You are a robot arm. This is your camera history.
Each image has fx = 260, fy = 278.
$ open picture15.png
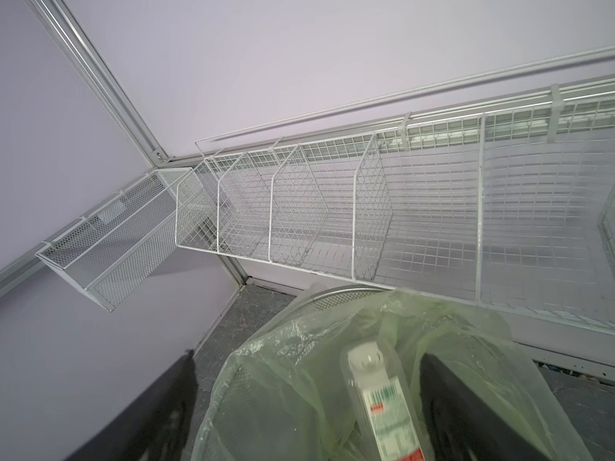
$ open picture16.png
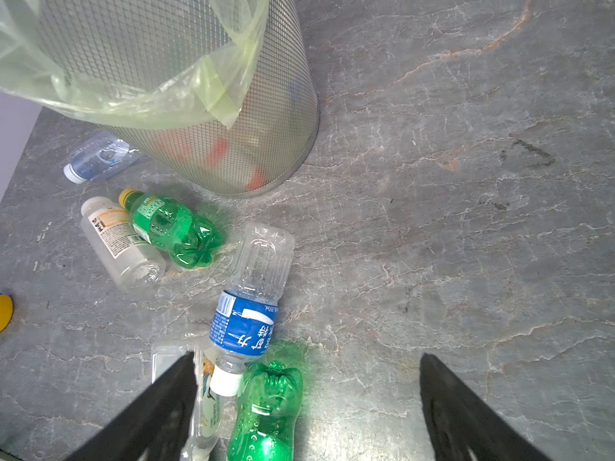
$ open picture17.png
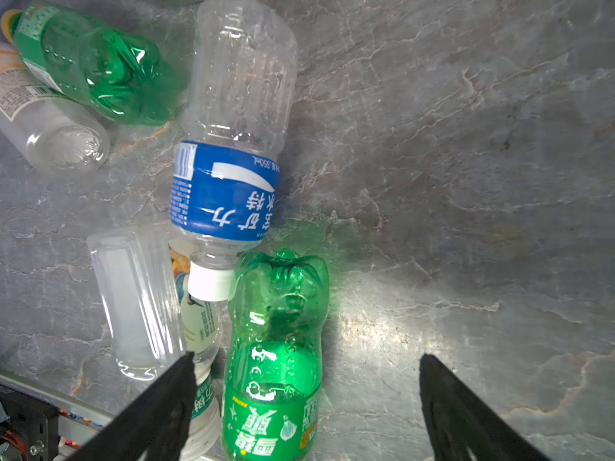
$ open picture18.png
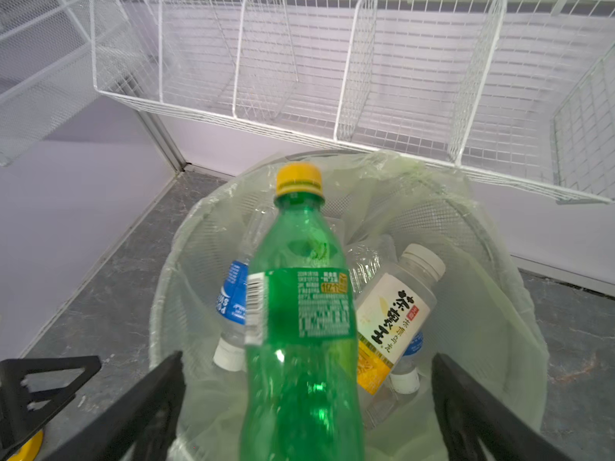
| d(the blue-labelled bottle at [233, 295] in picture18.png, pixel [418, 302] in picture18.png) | 0.16 m |
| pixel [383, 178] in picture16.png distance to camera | 0.31 m |
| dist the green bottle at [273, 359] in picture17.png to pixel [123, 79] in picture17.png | 0.19 m |
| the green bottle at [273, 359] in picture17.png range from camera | 0.14 m |
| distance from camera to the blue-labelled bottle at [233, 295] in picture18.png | 0.23 m |
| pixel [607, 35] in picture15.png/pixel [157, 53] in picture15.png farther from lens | Pixel [157, 53] in picture15.png |
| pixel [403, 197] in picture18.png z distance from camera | 0.25 m |
